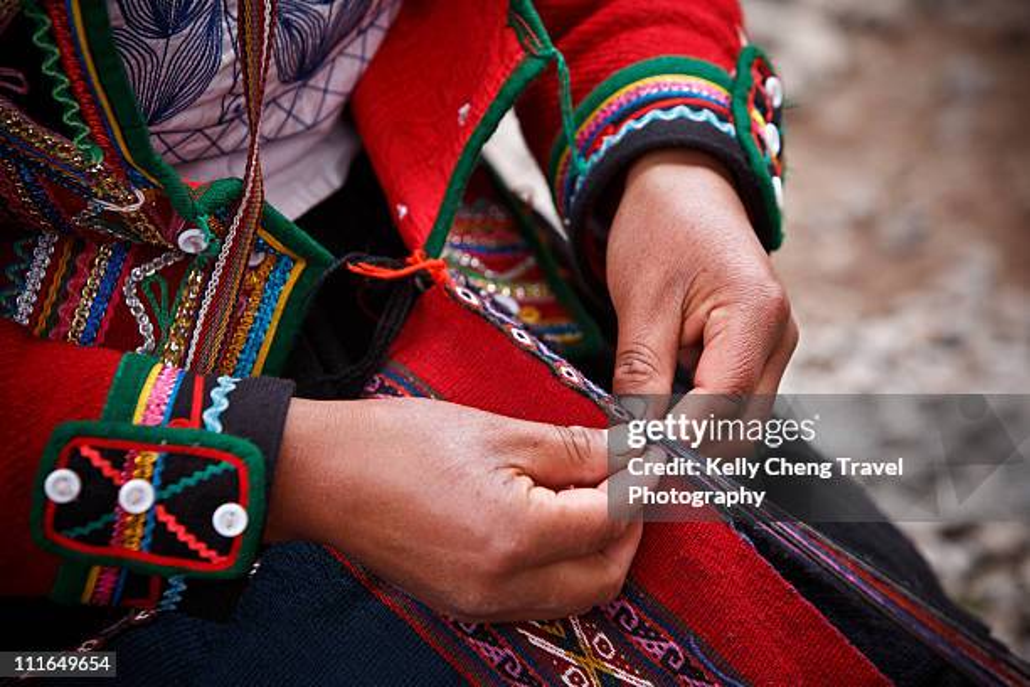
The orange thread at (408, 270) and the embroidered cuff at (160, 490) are 15.5 cm apart.
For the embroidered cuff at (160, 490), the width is 10.2 cm.
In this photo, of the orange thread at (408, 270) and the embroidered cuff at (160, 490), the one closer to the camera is the embroidered cuff.
